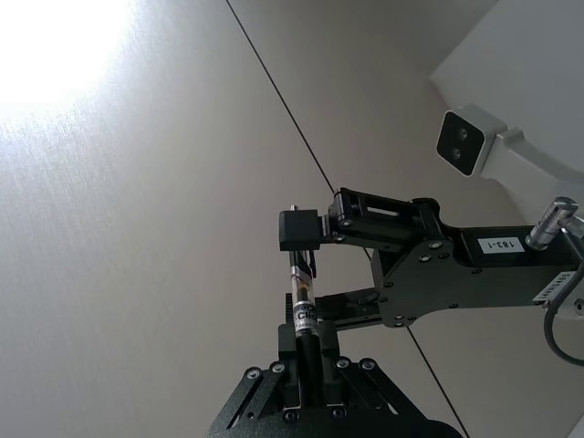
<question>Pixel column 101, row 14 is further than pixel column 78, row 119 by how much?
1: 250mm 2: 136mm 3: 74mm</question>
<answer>3: 74mm</answer>
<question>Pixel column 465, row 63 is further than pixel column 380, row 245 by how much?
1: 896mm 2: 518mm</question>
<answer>2: 518mm</answer>
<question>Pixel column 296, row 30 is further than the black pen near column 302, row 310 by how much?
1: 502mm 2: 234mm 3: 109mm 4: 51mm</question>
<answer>1: 502mm</answer>
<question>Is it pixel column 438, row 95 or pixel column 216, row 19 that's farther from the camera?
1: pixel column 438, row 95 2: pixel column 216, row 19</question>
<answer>1: pixel column 438, row 95</answer>
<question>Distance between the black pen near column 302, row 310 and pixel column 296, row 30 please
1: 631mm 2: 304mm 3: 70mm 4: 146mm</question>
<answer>1: 631mm</answer>
